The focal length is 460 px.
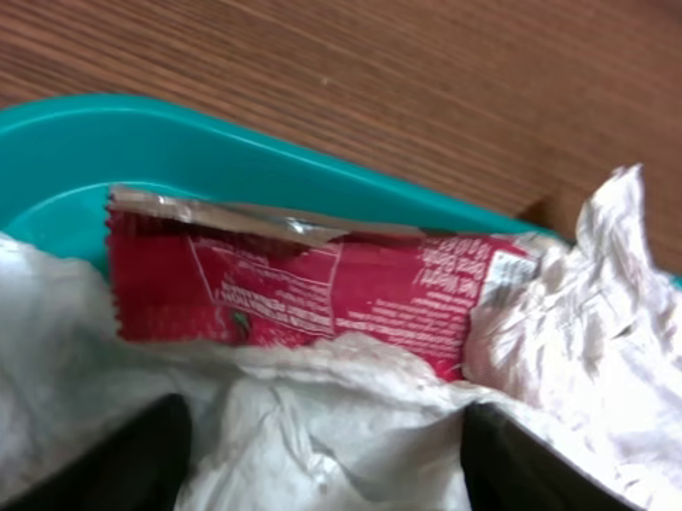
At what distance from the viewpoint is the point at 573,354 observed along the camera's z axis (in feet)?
0.367

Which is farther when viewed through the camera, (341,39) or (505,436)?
(341,39)

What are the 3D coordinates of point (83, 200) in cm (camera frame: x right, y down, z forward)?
(-6.3, -1.3, 11.1)

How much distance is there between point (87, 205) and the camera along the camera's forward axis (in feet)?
0.365

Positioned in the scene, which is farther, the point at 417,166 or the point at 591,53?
the point at 591,53

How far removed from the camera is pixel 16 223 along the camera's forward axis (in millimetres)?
104

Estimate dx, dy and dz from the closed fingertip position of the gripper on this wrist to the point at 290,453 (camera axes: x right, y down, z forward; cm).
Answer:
(-0.6, 0.4, -0.7)

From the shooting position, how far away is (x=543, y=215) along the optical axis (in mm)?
169

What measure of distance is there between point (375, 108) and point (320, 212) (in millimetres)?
50

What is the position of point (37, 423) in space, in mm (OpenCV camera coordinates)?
(-60, 33, 88)

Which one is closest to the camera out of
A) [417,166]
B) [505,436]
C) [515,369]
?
[505,436]

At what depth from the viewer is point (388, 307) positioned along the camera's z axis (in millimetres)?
106

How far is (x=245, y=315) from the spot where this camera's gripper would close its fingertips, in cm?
2.7

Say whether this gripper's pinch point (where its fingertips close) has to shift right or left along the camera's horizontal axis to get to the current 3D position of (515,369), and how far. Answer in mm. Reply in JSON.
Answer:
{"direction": "right", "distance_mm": 43}

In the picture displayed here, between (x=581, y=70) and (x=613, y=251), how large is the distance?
0.120 meters

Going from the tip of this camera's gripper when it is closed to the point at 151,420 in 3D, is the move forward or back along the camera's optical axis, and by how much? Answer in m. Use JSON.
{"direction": "back", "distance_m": 0.018}

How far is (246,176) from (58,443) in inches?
2.86

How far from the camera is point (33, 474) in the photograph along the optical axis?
8.6 cm

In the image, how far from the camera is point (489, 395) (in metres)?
0.099

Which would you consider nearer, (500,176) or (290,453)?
(290,453)

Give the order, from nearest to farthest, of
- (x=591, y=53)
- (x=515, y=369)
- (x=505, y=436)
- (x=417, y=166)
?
(x=505, y=436), (x=515, y=369), (x=417, y=166), (x=591, y=53)

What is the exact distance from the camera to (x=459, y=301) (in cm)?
11.2

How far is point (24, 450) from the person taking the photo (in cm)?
8.6

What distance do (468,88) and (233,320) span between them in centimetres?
13.2

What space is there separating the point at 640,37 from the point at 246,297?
248 mm

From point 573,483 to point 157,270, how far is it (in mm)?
80

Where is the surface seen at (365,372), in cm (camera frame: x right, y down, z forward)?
(0.5, 2.3, 9.1)
